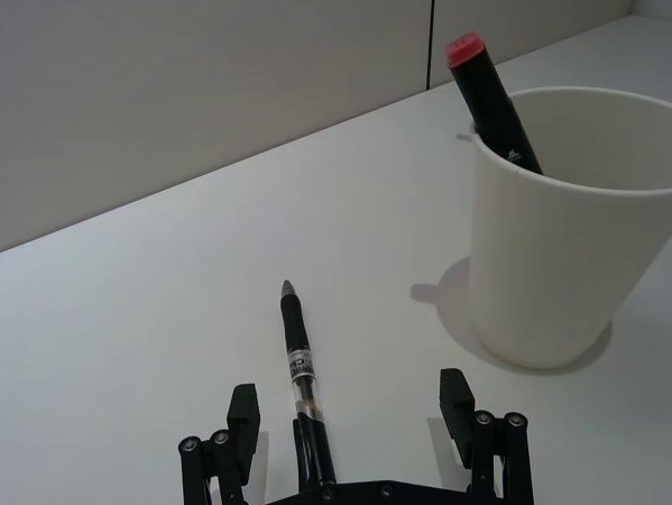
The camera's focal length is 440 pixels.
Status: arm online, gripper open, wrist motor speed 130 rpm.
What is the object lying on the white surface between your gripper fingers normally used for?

It is a pen, which is normally used for writing.

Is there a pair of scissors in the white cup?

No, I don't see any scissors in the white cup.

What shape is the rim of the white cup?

The rim of the cup is round.

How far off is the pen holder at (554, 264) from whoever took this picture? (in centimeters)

About 17.2 centimeters.

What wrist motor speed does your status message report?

The status message reports a wrist motor speed of 130 rpm.

